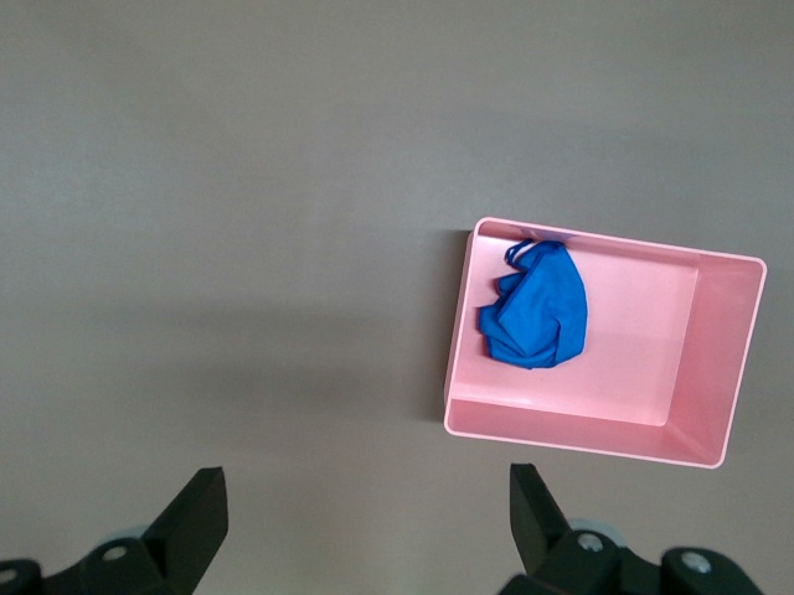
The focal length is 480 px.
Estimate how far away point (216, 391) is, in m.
0.633
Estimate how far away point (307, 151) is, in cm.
60.0
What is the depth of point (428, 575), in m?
0.663
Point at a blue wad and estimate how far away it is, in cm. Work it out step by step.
Position in the image: (536, 311)
Opposite edges: (532, 244), (532, 367)
Apparent size = 367 − 244 = 123 px
True size ≈ 15.4 cm
Distance = focal length × true size / apparent size = 480 × 15.4 / 123 = 60.1 cm
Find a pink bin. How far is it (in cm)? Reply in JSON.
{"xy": [596, 428], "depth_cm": 61.0}
